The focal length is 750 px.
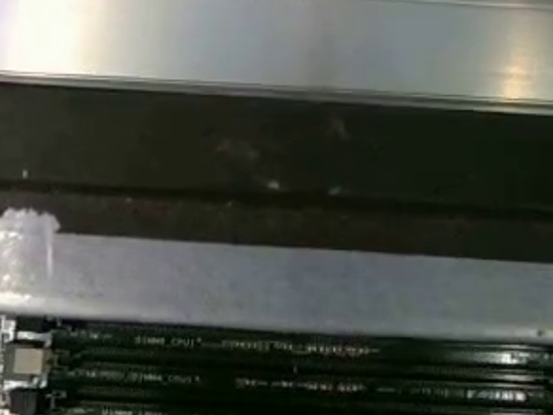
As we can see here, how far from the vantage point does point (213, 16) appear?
0.240 metres

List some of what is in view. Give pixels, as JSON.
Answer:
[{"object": "case wall", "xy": [231, 256]}]

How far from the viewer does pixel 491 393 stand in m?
0.211

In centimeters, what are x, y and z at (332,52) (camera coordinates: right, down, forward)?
(1.8, -5.1, 24.3)

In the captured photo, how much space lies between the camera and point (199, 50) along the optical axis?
0.786 feet

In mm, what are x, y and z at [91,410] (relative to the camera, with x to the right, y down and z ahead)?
(-50, 54, 204)

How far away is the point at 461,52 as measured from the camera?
246 mm

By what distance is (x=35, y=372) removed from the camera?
7.34 inches

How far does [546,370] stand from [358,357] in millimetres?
49

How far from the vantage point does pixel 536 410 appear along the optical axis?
211mm

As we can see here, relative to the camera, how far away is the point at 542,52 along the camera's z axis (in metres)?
0.247

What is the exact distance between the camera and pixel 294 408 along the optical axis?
0.676ft
